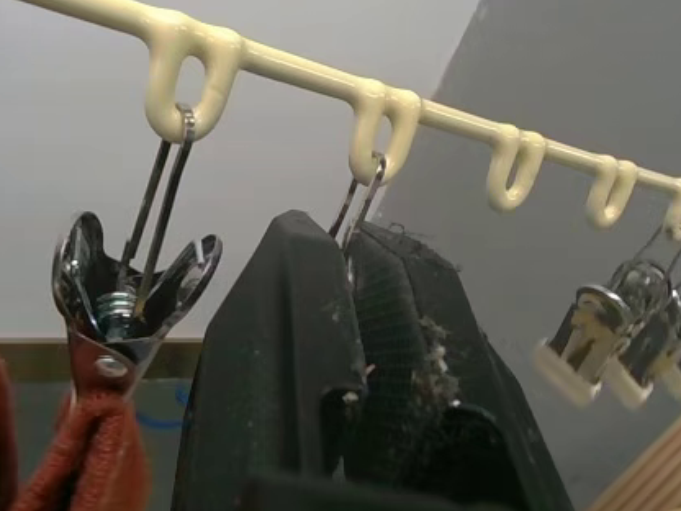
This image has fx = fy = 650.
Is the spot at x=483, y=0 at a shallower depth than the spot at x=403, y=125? no
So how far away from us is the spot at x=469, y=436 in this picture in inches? 2.6 in
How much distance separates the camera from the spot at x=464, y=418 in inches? 2.6 in
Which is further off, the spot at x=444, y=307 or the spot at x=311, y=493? the spot at x=444, y=307
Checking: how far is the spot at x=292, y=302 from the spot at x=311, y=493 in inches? 0.9 in
